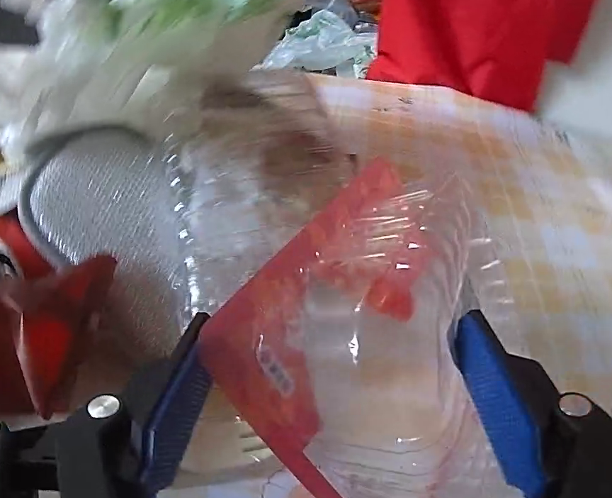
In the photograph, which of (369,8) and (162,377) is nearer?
(162,377)

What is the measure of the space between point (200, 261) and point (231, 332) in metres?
0.074

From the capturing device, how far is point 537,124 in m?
0.484

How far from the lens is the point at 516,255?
0.304 m

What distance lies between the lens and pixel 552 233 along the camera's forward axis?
33.0 centimetres

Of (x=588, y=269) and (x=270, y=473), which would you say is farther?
(x=588, y=269)

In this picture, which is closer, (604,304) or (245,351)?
(245,351)

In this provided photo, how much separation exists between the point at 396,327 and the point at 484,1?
0.452 m

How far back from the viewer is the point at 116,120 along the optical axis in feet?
0.761

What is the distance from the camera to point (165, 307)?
19.9 centimetres

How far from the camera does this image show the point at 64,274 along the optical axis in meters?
0.179

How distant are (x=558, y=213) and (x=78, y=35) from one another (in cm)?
39.0

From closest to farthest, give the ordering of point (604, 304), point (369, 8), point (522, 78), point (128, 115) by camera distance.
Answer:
point (128, 115), point (604, 304), point (522, 78), point (369, 8)

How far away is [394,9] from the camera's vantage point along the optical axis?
46.4cm

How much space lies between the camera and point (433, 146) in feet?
1.354

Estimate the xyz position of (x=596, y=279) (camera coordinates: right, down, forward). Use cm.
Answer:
(23.0, 2.9, 29.2)

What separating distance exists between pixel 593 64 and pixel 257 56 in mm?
462

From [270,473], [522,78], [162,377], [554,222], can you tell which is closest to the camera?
[162,377]

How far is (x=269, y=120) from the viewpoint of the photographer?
0.228 meters

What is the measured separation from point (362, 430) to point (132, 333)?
0.118 metres

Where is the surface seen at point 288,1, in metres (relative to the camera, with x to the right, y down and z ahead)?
(-0.012, -0.138, 0.216)

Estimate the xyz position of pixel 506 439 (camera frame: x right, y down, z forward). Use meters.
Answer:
(0.039, 0.039, 0.076)
